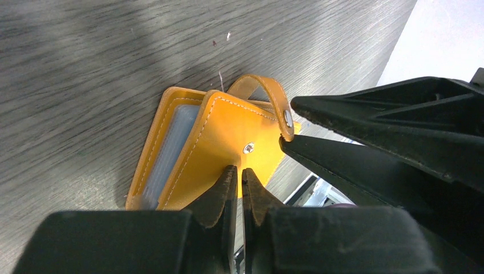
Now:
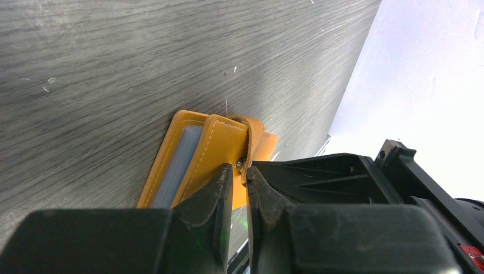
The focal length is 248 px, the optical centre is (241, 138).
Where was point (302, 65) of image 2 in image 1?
[328, 29]
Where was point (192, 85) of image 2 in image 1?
[165, 58]
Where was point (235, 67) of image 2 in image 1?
[228, 34]
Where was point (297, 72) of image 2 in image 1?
[320, 39]
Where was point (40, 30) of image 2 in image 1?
out of view
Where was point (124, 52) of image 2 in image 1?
[44, 15]
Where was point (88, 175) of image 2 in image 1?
[35, 169]
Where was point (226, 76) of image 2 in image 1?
[217, 46]
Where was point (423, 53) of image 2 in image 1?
out of view
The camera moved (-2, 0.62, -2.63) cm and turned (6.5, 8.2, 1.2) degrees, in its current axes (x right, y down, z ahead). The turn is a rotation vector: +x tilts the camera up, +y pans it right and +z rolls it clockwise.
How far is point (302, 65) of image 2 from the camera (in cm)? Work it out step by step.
Same point in image 1: (328, 29)
Lens distortion: small
Without the rotation = (328, 29) rotated by (-6.5, -8.2, -1.2) degrees = (285, 63)
Parallax in x = 285 - 302 = -17 px
Pixels from centre = 285 - 241 = 44 px
Depth = (focal length * move right - pixels from centre * move ahead) / parallax = (248 * (-2) - 44 * (-2.63)) / (-17) = (-496 - (-115.72)) / (-17) = -380.28 / (-17) = 22.4 cm
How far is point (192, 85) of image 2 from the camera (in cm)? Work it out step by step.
Same point in image 1: (165, 58)
Lens distortion: small
Without the rotation = (165, 58) rotated by (-6.5, -8.2, -1.2) degrees = (126, 87)
Parallax in x = 126 - 192 = -66 px
Pixels from centre = 126 - 241 = -115 px
Depth = (focal length * move right - pixels from centre * move ahead) / parallax = (248 * (-2) - (-115) * (-2.63)) / (-66) = (-496 - 302.45) / (-66) = -798.45 / (-66) = 12.1 cm
